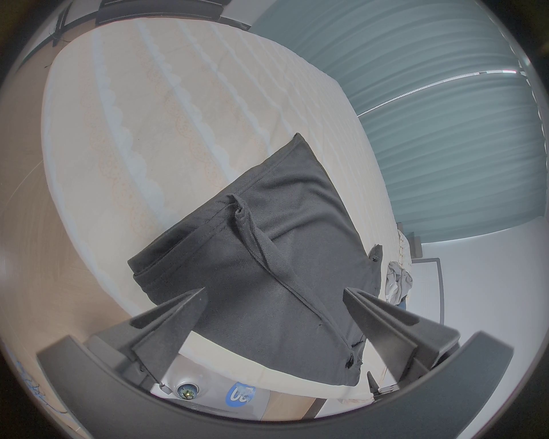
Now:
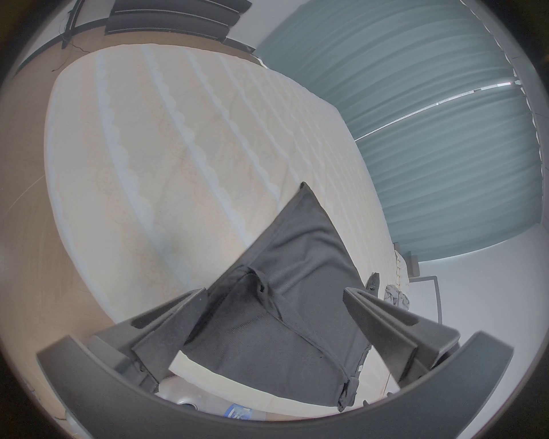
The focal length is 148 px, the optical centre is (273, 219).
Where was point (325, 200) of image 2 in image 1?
[322, 157]
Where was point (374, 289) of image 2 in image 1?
[377, 260]
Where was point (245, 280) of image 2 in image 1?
[225, 212]
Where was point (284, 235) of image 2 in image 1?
[274, 177]
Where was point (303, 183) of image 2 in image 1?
[296, 134]
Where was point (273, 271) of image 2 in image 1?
[261, 213]
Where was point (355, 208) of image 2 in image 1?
[356, 175]
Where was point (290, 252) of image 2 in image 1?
[281, 196]
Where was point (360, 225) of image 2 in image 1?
[361, 193]
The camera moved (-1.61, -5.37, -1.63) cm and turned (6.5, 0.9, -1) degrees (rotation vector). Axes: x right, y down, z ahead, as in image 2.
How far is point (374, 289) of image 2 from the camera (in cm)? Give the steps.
In image 1: (377, 260)
Lens distortion: too large to triangulate
Depth by eye ≈ 43.5 cm
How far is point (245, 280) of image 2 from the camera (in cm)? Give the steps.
In image 1: (225, 212)
Lens distortion: small
Without the rotation = (225, 212) rotated by (-6.5, -0.9, 1) degrees = (222, 228)
Shift in y = 228 - 280 = -52 px
Pixels from centre = 228 - 219 = 9 px
Depth = (focal length * move down - pixels from centre * move ahead) / shift = (148 * (-5.37) - 9 * (-1.63)) / (-52) = (-794.76 - (-14.67)) / (-52) = -780.09 / (-52) = 15.0 cm
